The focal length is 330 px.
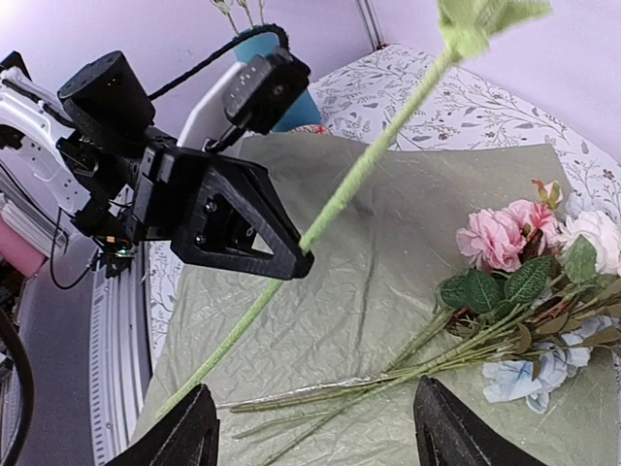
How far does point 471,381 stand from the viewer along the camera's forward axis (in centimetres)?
25.7

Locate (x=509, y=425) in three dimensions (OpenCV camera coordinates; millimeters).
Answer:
(168, 165, 213)

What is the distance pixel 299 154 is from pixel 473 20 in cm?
34.2

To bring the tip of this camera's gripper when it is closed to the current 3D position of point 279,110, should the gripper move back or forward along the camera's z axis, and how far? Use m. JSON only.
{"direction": "forward", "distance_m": 0.105}

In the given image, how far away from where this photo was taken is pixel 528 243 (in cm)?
27.6

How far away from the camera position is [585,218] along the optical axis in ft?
0.706

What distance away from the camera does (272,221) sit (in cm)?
18.3

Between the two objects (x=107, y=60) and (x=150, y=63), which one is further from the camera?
(x=150, y=63)

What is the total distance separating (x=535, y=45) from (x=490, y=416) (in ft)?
1.616

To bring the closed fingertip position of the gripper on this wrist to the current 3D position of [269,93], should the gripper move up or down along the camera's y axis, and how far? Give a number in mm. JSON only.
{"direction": "up", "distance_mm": 134}

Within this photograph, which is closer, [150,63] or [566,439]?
[566,439]

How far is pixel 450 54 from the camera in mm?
128

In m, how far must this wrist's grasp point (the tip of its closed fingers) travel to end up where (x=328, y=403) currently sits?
0.234

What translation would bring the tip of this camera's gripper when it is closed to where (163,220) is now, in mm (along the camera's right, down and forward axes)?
(-95, -59, 101)

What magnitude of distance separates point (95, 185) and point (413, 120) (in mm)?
467

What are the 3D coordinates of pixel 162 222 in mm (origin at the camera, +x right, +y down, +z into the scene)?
(-94, -6, 194)

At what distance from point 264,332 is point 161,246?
31.3 cm

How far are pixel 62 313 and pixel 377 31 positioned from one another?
1028mm

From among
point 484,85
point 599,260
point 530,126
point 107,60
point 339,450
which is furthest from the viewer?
point 484,85

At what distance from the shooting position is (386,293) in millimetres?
344

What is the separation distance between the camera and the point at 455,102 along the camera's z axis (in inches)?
19.76

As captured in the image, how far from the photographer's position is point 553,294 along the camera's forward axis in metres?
0.233

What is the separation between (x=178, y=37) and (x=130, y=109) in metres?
0.568

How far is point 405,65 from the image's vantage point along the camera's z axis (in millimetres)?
635

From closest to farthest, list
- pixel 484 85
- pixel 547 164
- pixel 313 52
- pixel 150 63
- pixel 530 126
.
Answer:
pixel 547 164 < pixel 530 126 < pixel 484 85 < pixel 150 63 < pixel 313 52

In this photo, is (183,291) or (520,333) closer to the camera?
(520,333)

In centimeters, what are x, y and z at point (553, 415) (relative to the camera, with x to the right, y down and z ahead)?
(20.7, 15.7, 20.0)
